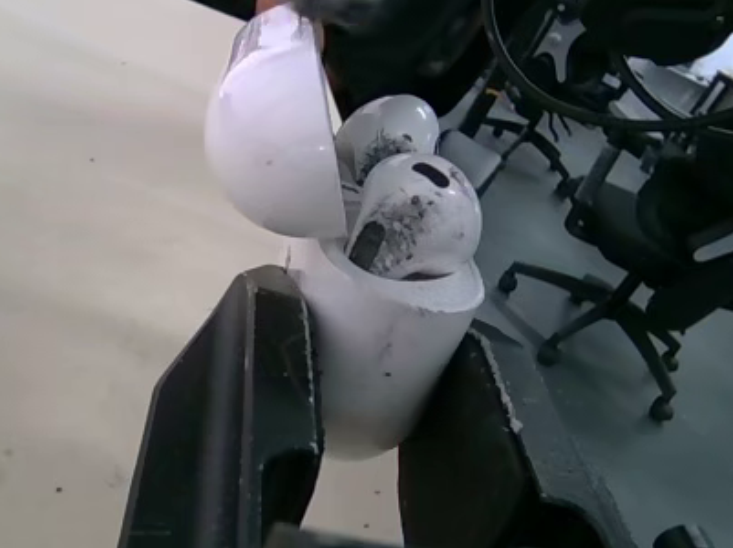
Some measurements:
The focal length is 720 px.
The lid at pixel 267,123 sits 0.071 m from the camera.
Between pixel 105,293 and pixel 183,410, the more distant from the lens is pixel 105,293.
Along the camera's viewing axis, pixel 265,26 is 0.078 m out.
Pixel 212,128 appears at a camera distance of 0.073 m.
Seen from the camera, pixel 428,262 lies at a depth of 0.076 m.
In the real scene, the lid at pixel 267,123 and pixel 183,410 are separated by 0.029 m, point to point.
